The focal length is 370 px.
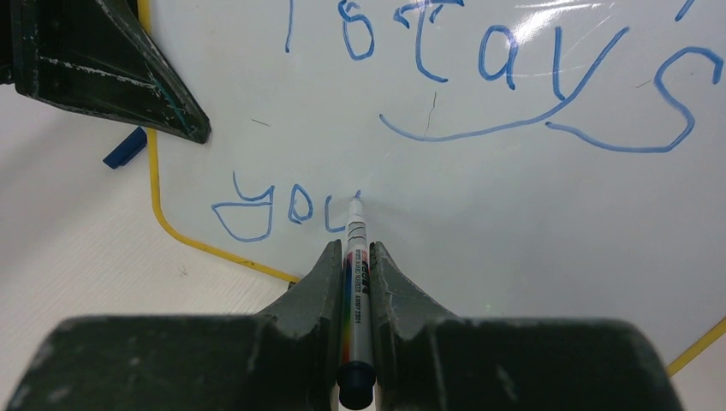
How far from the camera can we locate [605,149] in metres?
0.177

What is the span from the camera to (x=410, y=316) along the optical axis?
3.04 inches

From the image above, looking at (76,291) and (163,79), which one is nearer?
(163,79)

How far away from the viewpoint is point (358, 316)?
8.5 centimetres

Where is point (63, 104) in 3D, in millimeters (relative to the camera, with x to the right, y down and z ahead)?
(-156, -53, 192)

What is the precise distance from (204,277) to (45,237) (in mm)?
130

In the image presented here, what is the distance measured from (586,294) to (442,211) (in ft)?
0.325

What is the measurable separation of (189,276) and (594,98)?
28.2cm

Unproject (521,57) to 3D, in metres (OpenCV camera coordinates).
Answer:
(0.073, -0.068, 0.167)

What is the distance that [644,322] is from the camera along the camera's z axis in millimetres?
218

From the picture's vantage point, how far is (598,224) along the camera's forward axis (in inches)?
7.69

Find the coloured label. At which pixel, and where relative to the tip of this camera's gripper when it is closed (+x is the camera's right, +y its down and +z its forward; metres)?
[356, 287], offset (0.000, 0.004, -0.053)

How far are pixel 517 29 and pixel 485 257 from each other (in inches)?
4.83

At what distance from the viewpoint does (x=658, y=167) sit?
17.5cm

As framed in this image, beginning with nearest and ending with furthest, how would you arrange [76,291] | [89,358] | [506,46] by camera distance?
[89,358], [506,46], [76,291]

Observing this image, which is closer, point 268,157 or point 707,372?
point 268,157

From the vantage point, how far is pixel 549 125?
178mm

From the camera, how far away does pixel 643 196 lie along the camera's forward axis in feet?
0.602
